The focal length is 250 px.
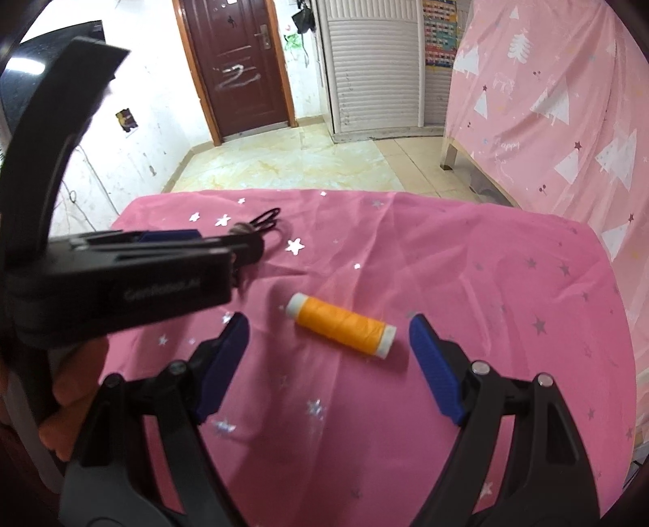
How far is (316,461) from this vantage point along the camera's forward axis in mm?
88

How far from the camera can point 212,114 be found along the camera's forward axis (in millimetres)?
2060

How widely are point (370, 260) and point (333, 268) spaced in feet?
0.08

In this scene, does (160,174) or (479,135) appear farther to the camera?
(160,174)

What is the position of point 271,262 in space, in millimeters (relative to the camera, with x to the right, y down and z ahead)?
(-39, 4, 169)

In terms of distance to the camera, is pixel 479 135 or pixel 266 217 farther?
pixel 479 135

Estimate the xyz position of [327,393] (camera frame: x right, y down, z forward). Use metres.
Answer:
(-0.001, 0.069, 0.110)

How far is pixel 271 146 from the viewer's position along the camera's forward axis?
202.5 centimetres

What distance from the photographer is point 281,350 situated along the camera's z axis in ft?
0.42

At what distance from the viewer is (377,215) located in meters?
0.18

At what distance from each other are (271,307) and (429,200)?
148 millimetres

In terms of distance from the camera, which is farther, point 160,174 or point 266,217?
point 160,174

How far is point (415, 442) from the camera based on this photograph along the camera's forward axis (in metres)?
0.09

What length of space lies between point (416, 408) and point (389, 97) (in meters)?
2.06

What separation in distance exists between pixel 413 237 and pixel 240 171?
191.1 cm

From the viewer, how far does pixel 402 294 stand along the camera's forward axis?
0.14 metres

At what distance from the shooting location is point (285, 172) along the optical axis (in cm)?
168.7
